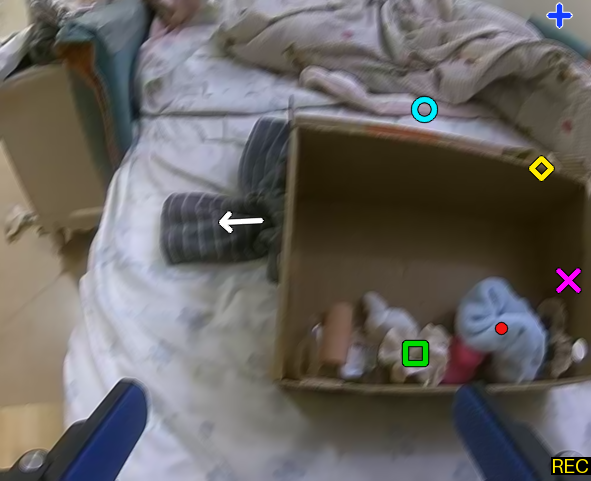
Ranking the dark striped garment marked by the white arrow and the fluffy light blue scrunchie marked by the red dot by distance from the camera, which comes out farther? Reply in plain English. Looks like the dark striped garment.
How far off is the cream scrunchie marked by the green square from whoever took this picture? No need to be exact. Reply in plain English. 267 mm.
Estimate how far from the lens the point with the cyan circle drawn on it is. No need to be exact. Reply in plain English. 689 mm, roughly.
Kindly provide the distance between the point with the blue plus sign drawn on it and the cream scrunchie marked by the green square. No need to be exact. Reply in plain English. It comes to 1827 mm.
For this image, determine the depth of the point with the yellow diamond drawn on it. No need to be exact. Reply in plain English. Looks like 270 mm.
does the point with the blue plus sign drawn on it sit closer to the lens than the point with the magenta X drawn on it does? No
